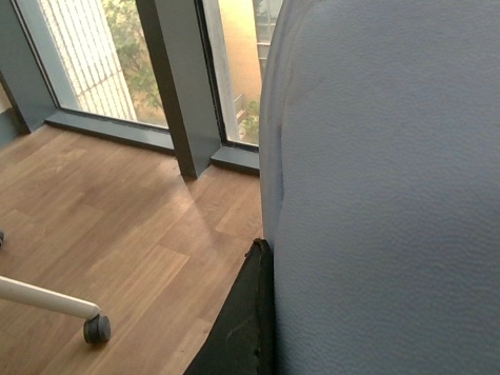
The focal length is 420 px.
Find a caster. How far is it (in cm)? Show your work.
Pixel: (96, 329)
Endpoints: (83, 329), (110, 329)
Size in pixels = 110 - 83 = 27 px
Physical size ≈ 4.9 cm
Depth = focal length · physical size / size in pixels = 420 · 4.9 / 27 = 76.2 cm
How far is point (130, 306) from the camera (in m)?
0.847
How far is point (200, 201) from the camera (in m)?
1.087
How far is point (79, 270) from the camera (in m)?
0.953
